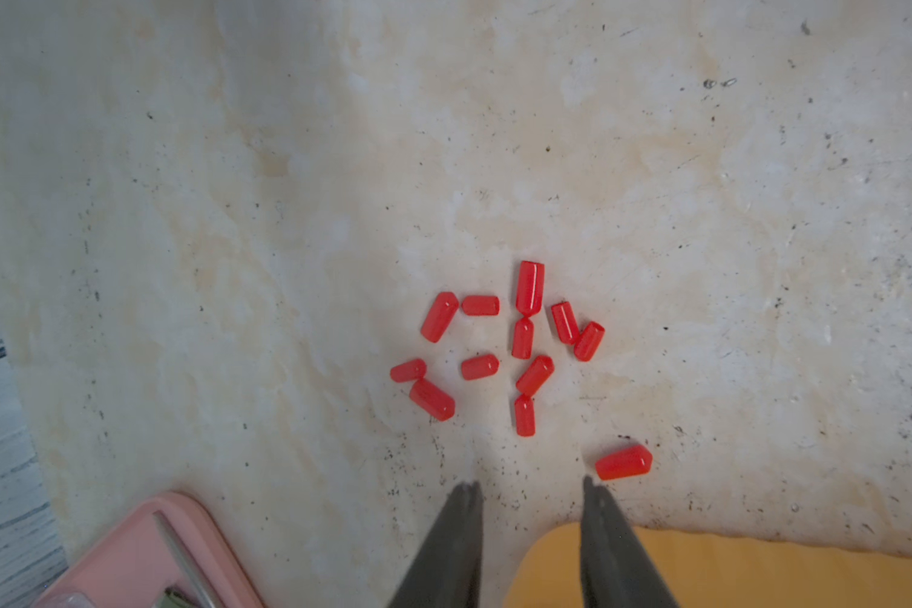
Does the direction the gripper faces take it within 2cm of the small red cylindrical plastic sleeves @ (480, 368)? (yes/no)
Answer: No
